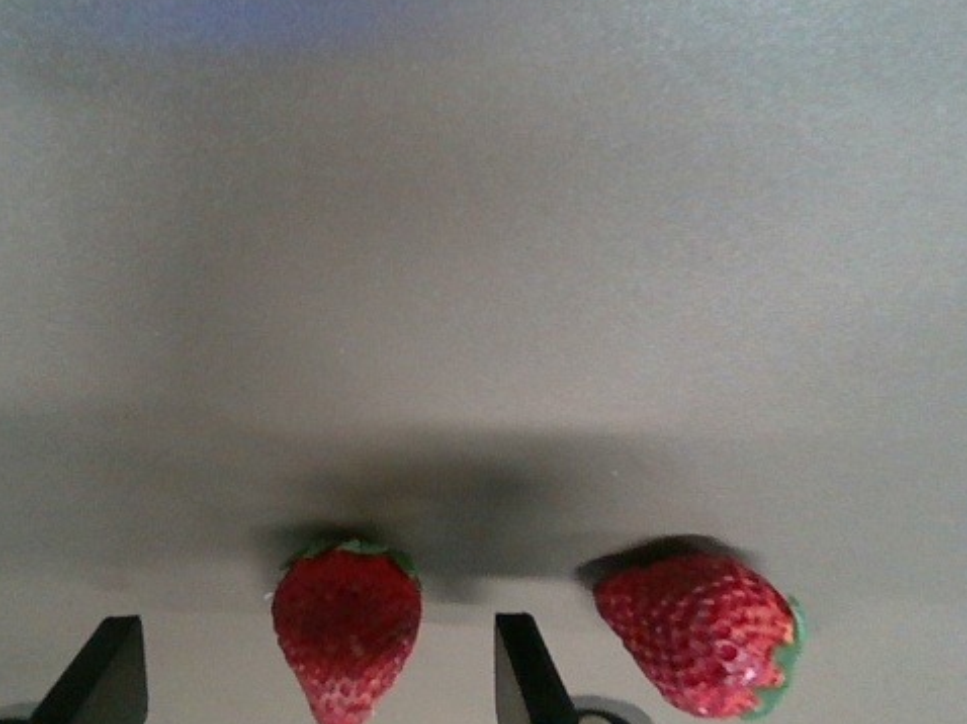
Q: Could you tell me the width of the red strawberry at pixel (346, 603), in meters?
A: 0.030m
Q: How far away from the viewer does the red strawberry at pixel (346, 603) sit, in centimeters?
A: 15.5cm
